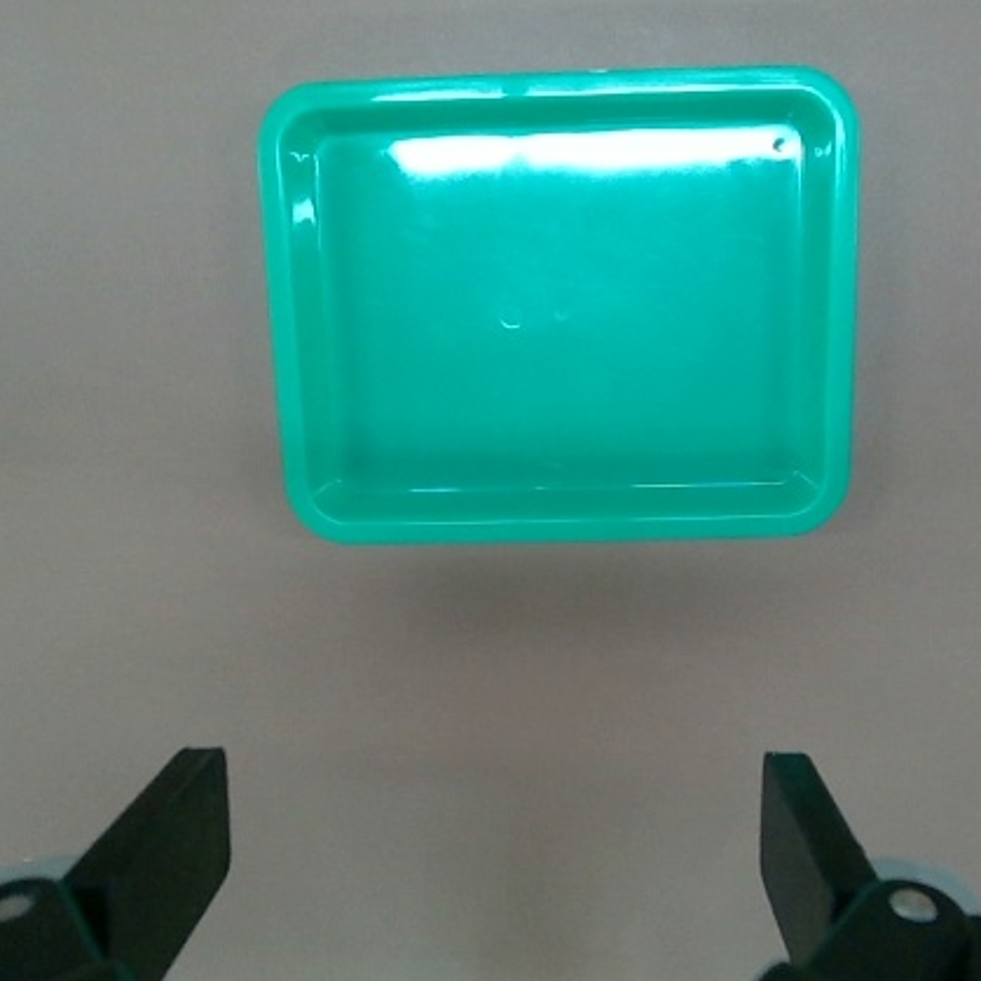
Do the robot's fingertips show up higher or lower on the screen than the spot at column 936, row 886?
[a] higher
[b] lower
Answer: a
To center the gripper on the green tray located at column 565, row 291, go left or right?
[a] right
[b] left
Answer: a
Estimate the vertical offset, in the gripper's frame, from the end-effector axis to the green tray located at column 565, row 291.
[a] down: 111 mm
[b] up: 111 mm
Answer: b
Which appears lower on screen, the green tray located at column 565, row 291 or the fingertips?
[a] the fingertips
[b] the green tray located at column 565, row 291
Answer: a
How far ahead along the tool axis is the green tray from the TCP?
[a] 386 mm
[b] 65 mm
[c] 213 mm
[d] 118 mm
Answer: a
